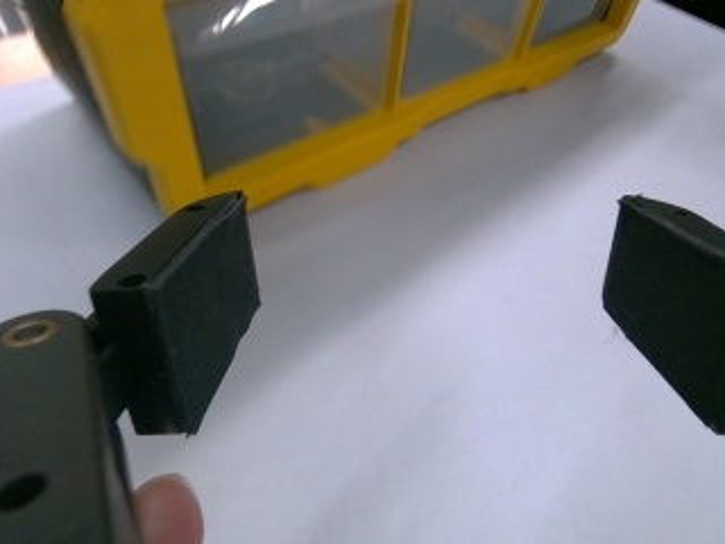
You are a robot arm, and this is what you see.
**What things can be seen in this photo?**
There is a yellow-framed case with clear panels, a pair of black gripper jaws, a fingertip and a white surface.

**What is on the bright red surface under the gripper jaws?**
The surface is white, not red, and it's bare there.

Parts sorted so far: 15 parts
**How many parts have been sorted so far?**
So far, 15 parts have been sorted.

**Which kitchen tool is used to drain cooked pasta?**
A colander

**does the camera sit more than 10 cm from the organizer located at (293, 103)
True or false?**
True

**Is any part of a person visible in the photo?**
Yes, a fingertip is visible near the bottom left.

